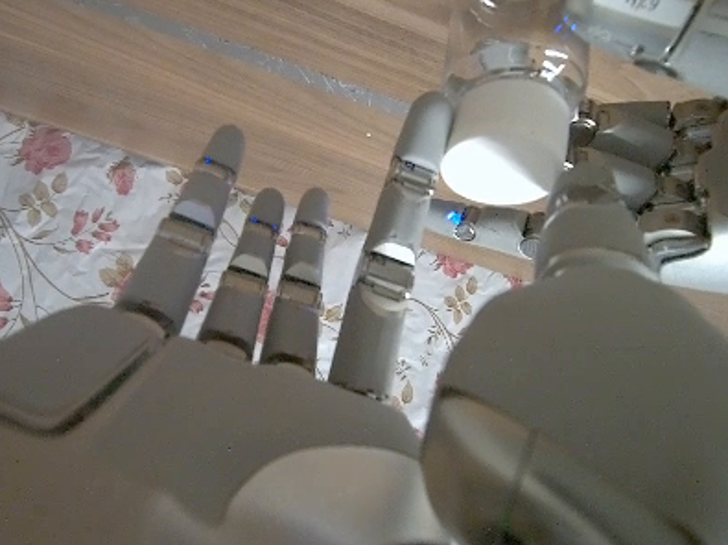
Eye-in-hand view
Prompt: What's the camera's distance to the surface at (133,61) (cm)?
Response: ~34.1 centimeters

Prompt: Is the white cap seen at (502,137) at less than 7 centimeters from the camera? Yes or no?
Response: no

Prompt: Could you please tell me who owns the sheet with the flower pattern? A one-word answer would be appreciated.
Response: Unknown

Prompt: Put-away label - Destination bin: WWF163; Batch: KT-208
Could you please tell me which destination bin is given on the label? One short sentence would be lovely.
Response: The destination bin is WWF163.

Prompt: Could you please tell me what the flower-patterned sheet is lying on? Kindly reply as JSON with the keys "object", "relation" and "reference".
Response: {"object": "flower-patterned sheet", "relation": "on", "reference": "wooden surface"}

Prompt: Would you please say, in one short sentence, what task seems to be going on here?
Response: Robot hands seem to be handling a clear container with a white end.

